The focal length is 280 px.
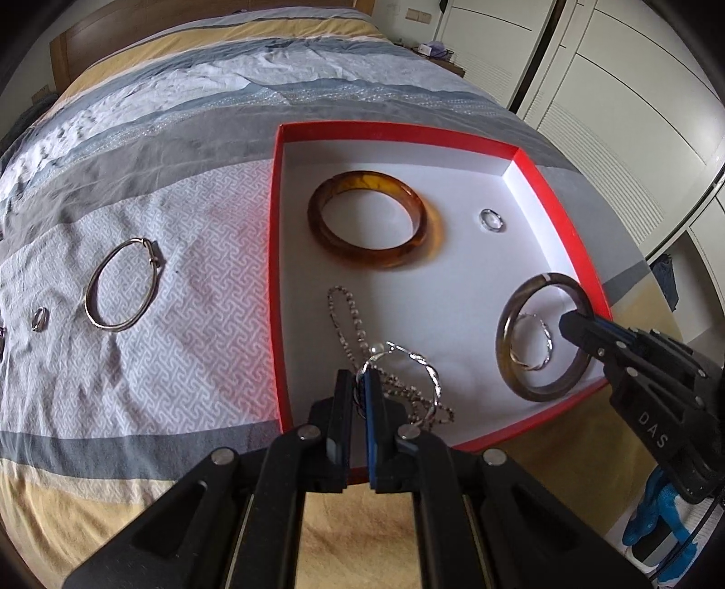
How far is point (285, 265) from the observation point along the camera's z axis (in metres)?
0.148

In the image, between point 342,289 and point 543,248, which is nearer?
point 342,289

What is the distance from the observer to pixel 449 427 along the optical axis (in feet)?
0.413

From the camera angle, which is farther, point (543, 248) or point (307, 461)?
point (543, 248)

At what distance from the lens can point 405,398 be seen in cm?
12.8

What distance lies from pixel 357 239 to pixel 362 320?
0.171ft

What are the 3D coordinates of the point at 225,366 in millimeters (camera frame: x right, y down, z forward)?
(-64, 30, 122)

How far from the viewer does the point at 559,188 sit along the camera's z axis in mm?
269

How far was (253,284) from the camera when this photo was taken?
0.469ft

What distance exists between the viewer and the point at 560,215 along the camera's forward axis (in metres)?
0.168

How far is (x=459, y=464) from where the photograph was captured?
0.067 metres

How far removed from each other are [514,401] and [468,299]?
0.224 feet

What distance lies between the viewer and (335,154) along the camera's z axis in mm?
185

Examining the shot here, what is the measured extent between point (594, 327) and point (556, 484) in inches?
3.81

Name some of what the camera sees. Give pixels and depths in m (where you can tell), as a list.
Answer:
- twisted hoop [428,385]
- red box [564,226]: 0.166 m

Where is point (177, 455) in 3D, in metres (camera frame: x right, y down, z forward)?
(-0.086, 0.071, 0.097)

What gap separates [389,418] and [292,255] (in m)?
0.104

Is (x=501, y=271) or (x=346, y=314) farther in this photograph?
(x=501, y=271)
